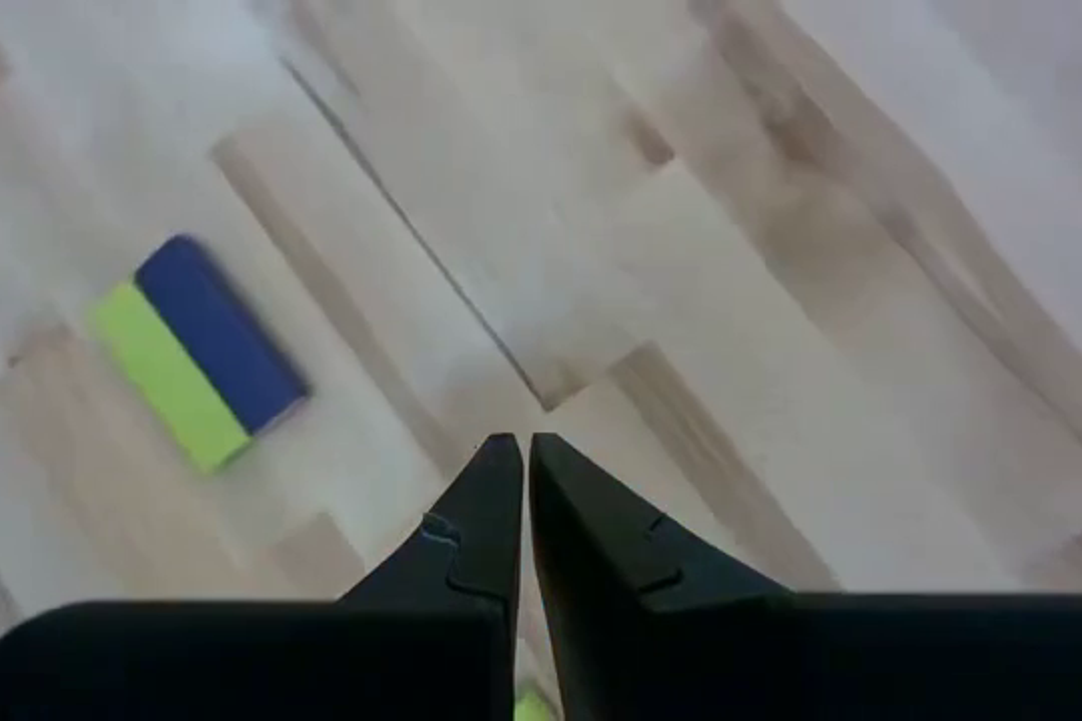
Distance of the yellow-green block at (149, 353) from the lens? Answer in a sentence.
By my estimate, the yellow-green block at (149, 353) is 23.8cm from the camera.
How long is the yellow-green block at (149, 353)? Answer in a sentence.
The estimated length of the yellow-green block at (149, 353) is 7.5cm.
